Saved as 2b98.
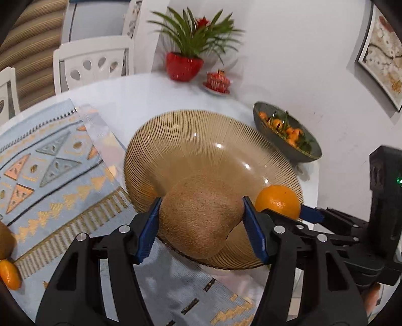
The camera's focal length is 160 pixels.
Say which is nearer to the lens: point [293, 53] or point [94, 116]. point [94, 116]
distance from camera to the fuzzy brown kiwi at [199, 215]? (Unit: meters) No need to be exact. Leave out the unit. 0.09
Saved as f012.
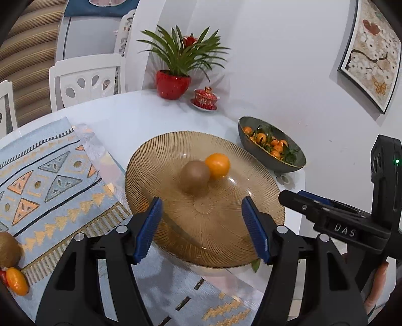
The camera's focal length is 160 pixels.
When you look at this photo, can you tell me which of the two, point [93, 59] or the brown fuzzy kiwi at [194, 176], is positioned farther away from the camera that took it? point [93, 59]
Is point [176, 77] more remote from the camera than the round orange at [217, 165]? Yes.
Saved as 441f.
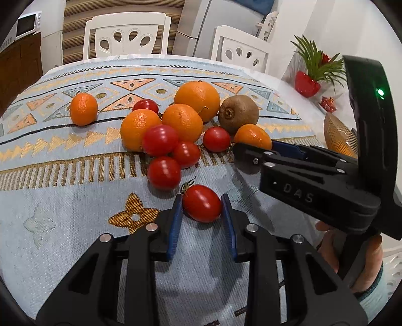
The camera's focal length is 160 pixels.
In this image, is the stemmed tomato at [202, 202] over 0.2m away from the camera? No.
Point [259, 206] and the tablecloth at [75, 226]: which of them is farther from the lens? point [259, 206]
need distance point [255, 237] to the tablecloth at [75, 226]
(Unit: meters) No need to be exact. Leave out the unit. 0.13
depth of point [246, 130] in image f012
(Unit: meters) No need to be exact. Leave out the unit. 0.50
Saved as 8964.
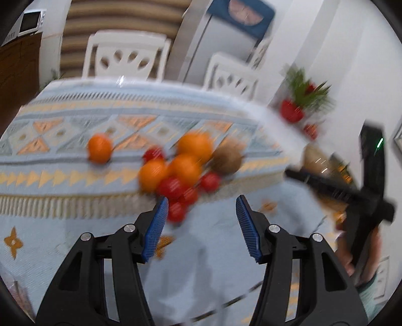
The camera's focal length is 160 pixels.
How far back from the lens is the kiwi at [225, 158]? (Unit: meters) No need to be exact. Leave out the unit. 0.24
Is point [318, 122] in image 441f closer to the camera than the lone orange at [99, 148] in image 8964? No.
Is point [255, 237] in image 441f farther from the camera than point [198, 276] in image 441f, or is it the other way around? point [198, 276] in image 441f
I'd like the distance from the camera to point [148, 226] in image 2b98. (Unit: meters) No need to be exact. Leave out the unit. 0.08
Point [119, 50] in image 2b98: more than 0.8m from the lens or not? No.
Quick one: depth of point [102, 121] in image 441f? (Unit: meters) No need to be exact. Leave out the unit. 0.16
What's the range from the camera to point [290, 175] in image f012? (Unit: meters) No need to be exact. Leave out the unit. 0.47
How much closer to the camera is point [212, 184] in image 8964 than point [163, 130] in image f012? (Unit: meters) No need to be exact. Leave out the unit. 0.21
